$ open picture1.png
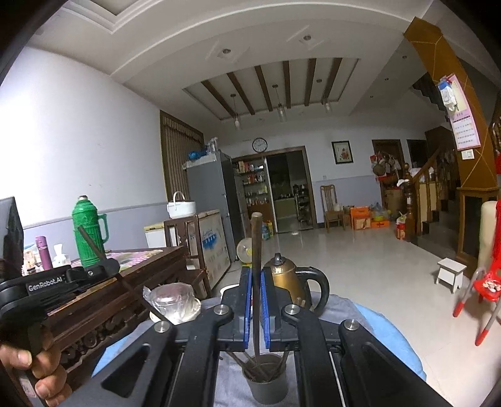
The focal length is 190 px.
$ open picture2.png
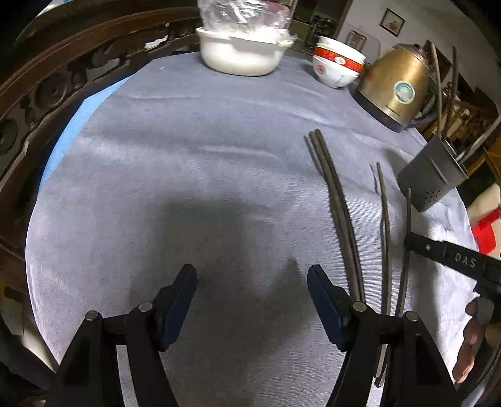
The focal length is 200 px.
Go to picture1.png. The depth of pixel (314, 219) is 4.58m.
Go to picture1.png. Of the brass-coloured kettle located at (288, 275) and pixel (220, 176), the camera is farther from pixel (220, 176).
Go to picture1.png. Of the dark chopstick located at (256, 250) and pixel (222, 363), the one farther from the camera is pixel (222, 363).
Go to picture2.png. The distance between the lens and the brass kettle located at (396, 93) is 0.28m.
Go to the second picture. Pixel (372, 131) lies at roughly 0.30m from the camera.
